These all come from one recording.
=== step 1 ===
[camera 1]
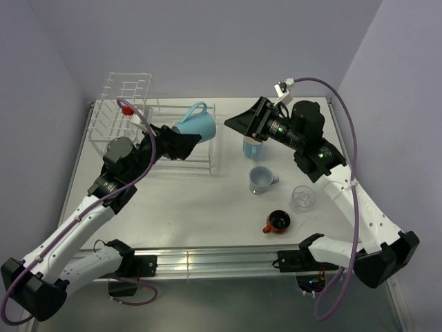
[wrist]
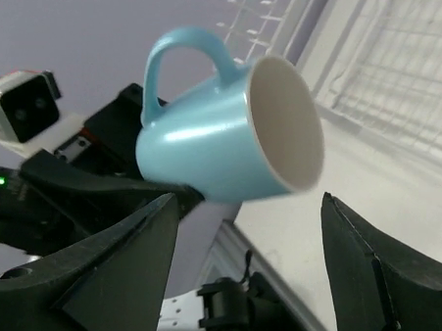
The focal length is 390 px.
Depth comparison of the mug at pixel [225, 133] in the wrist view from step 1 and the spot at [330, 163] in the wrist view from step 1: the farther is the spot at [330, 163] in the wrist view from step 1.
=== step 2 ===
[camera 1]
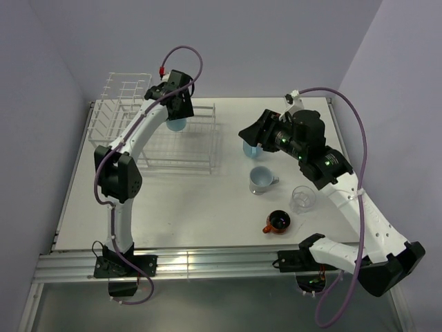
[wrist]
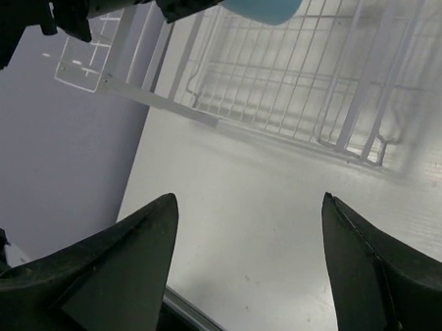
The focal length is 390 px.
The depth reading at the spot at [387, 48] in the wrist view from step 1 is 0.615 m.
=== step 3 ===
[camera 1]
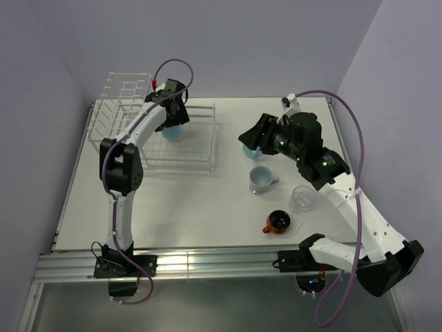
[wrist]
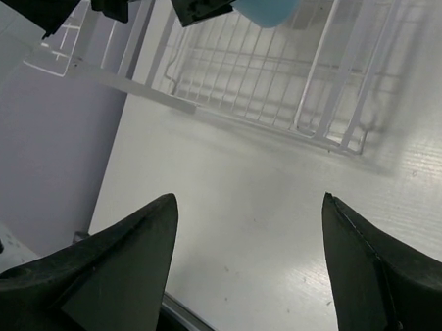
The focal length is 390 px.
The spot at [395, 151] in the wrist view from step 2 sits 0.433 m from the camera.
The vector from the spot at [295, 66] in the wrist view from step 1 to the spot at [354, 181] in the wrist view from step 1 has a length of 0.349 m.
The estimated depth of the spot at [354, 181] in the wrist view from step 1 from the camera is 0.601 m.
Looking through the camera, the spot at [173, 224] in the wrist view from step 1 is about 0.147 m away.
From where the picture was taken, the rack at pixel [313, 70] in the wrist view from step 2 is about 0.544 m away.
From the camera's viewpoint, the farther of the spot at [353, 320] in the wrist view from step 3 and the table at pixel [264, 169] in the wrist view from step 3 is the table at pixel [264, 169] in the wrist view from step 3.
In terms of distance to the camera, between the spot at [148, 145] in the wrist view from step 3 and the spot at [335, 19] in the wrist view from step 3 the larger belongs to the spot at [148, 145] in the wrist view from step 3.
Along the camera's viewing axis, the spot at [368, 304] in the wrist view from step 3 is 0.080 m out.
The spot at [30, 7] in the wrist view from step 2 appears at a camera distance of 0.260 m.
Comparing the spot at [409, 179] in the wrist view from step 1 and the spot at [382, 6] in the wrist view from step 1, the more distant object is the spot at [382, 6] in the wrist view from step 1.
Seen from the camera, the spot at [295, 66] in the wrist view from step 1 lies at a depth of 0.841 m.
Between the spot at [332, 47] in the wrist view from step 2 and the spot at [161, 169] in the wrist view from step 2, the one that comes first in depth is the spot at [332, 47] in the wrist view from step 2.
